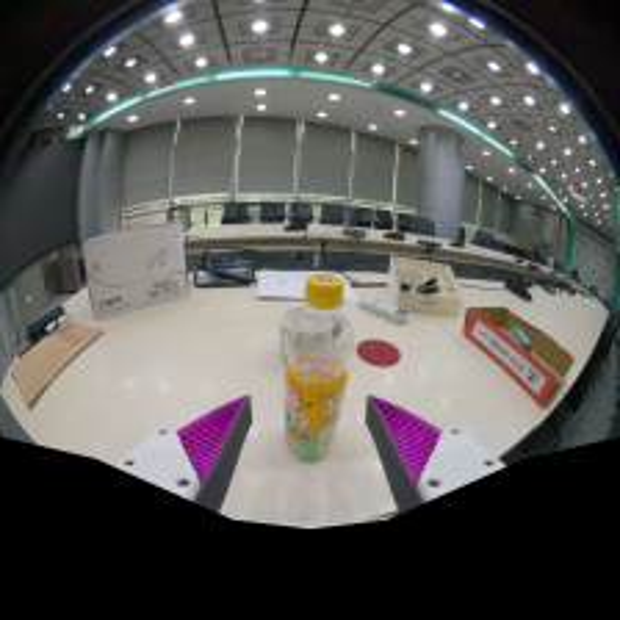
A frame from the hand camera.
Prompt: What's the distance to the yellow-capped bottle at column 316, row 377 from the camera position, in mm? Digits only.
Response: 199

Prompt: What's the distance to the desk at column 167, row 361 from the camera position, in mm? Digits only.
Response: 392

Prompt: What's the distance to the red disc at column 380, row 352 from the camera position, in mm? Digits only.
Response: 463

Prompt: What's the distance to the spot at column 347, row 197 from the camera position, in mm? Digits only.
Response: 5421

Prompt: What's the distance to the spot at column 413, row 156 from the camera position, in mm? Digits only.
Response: 5289

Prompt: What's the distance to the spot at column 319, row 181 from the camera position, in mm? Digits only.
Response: 5058

